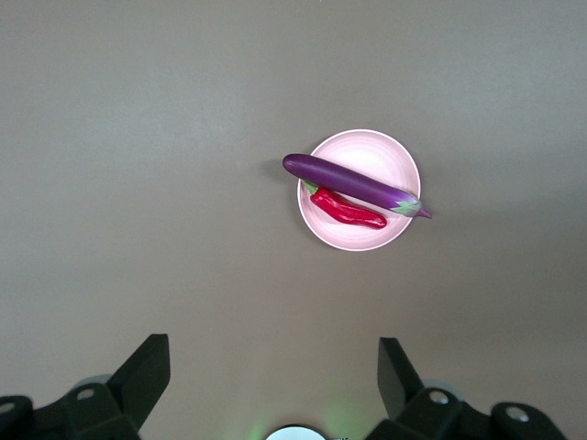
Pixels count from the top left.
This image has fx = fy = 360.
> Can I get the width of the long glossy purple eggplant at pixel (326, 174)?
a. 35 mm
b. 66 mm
a
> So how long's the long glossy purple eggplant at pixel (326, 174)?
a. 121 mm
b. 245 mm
b
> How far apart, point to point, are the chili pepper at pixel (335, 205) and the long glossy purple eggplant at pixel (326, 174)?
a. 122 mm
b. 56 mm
b
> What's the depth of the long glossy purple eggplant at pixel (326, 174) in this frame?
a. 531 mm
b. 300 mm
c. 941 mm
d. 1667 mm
a
